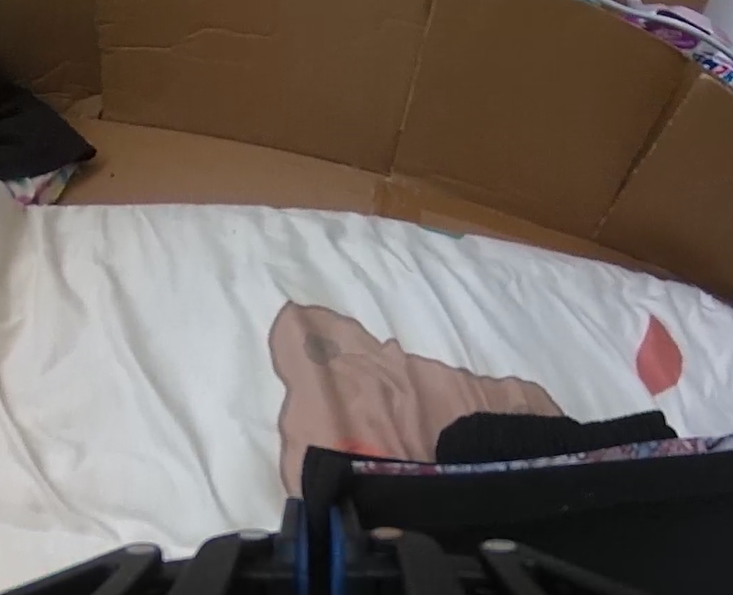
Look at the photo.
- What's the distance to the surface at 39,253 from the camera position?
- 12.2 inches.
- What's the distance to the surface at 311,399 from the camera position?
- 11.1 inches.
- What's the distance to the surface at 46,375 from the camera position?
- 10.0 inches.
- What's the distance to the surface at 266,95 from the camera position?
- 19.2 inches.
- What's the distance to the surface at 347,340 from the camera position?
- 12.4 inches.
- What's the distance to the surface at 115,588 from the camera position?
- 2.6 inches.
